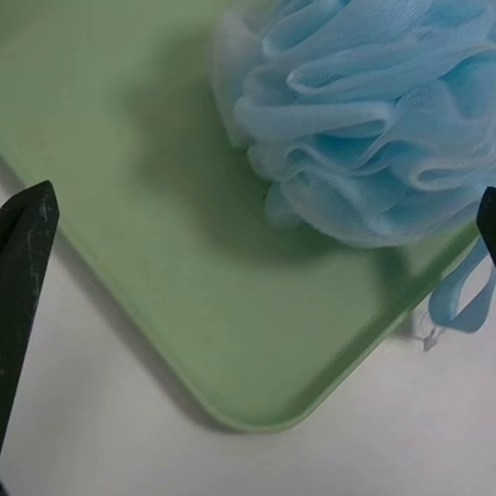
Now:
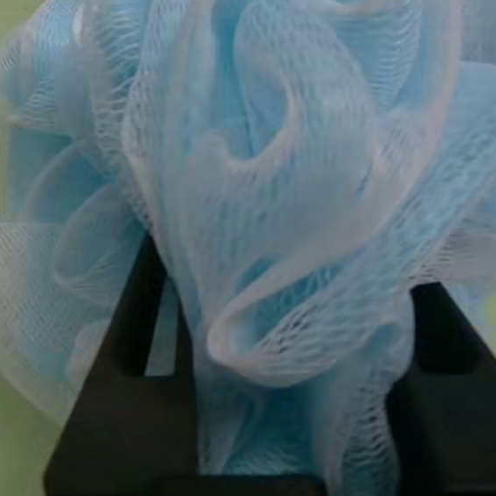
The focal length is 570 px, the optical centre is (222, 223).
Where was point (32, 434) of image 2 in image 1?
[216, 129]
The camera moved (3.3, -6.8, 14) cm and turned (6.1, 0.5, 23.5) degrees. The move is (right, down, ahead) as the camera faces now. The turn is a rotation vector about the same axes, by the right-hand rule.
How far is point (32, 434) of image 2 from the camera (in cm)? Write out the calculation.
Match in image 1: (216, 129)
Lens distortion: small
Corrected for the turn = (216, 129) rotated by (-6.1, -0.5, -23.5) degrees = (187, 200)
Shift in y = 200 - 434 = -234 px
Pixels from centre = 200 - 223 = -23 px
Depth = (focal length * move down - pixels from centre * move ahead) / shift = (570 * (-6.8) - (-23) * 14) / (-234) = (-3876 - (-322)) / (-234) = -3554 / (-234) = 15.2 cm
